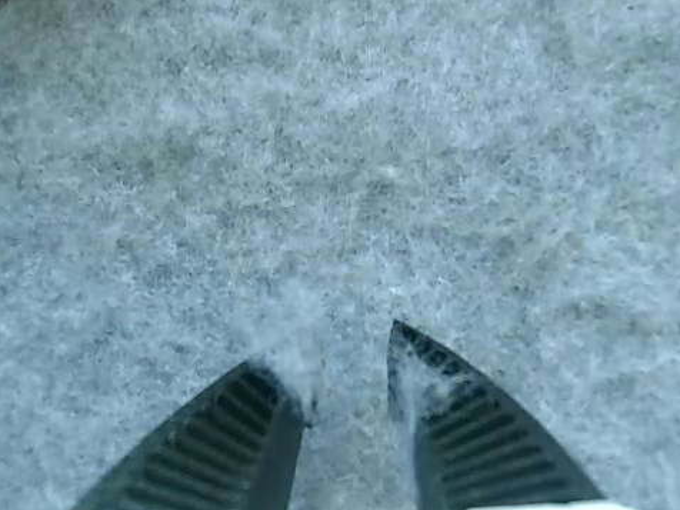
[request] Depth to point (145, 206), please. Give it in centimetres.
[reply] 14.0 cm.
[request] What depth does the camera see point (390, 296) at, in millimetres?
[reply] 134 mm.
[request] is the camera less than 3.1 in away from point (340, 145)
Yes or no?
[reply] No.
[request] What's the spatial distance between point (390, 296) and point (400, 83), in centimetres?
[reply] 4.5 cm.
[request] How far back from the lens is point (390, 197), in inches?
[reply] 5.3 in.
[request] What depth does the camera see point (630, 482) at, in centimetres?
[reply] 12.9 cm.
